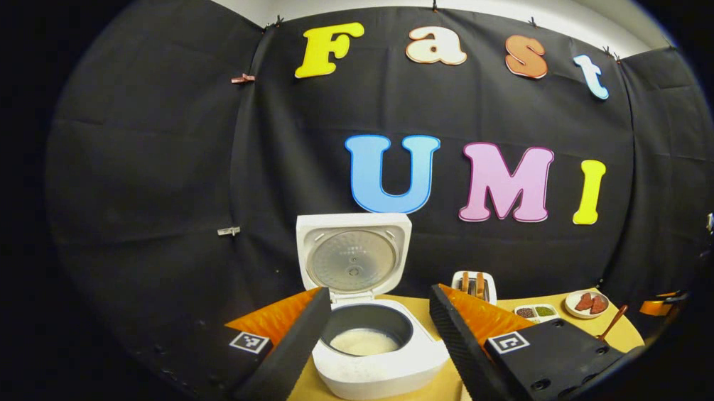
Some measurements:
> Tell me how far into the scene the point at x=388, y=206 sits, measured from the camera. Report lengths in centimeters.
76.9
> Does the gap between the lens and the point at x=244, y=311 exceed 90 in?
Nope.
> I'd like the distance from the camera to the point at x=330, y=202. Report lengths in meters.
0.816
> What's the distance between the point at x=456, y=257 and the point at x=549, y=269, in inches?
17.6
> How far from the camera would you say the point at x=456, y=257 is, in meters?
0.735
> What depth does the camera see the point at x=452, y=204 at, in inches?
28.2
